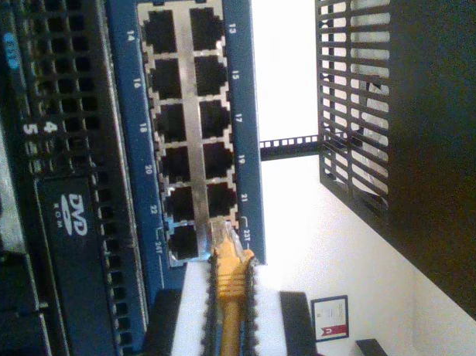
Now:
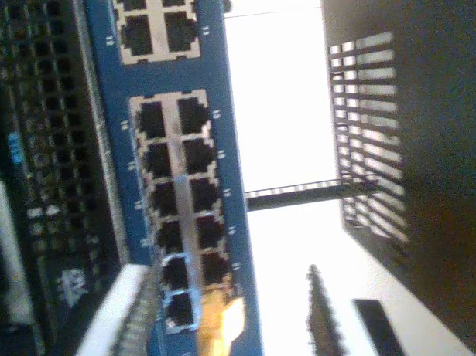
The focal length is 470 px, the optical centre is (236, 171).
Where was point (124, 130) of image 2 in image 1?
[130, 41]
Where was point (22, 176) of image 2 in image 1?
[18, 85]
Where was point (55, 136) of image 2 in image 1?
[55, 41]
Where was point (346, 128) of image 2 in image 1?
[331, 79]
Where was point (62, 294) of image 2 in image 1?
[60, 220]
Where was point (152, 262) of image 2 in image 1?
[157, 190]
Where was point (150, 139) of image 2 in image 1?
[158, 53]
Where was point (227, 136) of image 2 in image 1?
[243, 54]
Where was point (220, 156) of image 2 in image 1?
[233, 77]
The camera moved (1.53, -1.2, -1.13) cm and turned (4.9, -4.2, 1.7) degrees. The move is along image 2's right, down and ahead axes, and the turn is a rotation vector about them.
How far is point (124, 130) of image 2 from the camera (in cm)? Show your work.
Same point in image 1: (130, 41)
Lens distortion: small
With the camera's turn undone = (130, 41) rotated by (-4.9, 4.2, -1.7) degrees = (164, 87)
Disparity in y = 87 - 130 = -43 px
Pixels from centre = 87 - 171 = -84 px
Depth = (focal length * move down - pixels from centre * move ahead) / disparity = (470 * (-1.2) - (-84) * (-1.13)) / (-43) = (-564 - 94.92) / (-43) = -658.92 / (-43) = 15.3 cm
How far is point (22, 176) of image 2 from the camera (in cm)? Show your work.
Same point in image 1: (18, 85)
Lens distortion: small
With the camera's turn undone = (18, 85) rotated by (-4.9, 4.2, -1.7) degrees = (59, 134)
Disparity in y = 134 - 176 = -42 px
Pixels from centre = 134 - 171 = -37 px
Depth = (focal length * move down - pixels from centre * move ahead) / disparity = (470 * (-1.2) - (-37) * (-1.13)) / (-42) = (-564 - 41.81) / (-42) = -605.81 / (-42) = 14.4 cm
